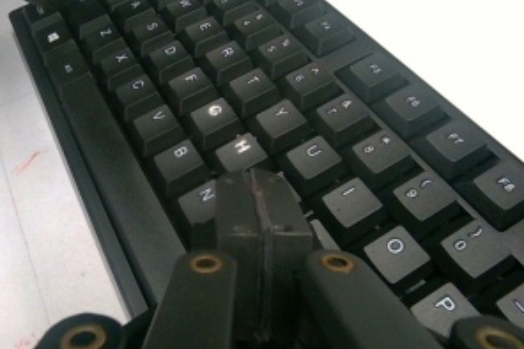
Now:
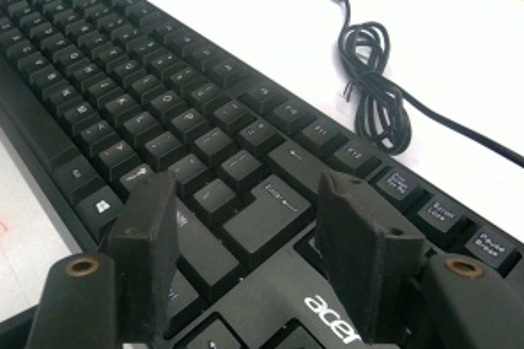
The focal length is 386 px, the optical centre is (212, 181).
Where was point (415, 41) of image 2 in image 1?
out of view
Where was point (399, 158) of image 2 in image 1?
out of view
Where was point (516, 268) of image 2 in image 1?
out of view
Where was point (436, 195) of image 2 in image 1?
out of view
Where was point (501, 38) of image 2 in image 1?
out of view
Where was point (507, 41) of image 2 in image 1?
out of view
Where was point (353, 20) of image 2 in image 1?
out of view
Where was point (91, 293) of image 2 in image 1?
on the gripper
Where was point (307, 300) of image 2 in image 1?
out of view
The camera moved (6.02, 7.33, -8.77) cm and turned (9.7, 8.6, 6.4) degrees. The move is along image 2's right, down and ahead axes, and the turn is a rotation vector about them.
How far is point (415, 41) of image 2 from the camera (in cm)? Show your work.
Same point in image 1: out of view, so can't triangulate
Estimated depth ≈ 26.3 cm
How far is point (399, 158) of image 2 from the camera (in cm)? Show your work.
Same point in image 1: out of view, so can't triangulate
Estimated depth ≈ 19.4 cm
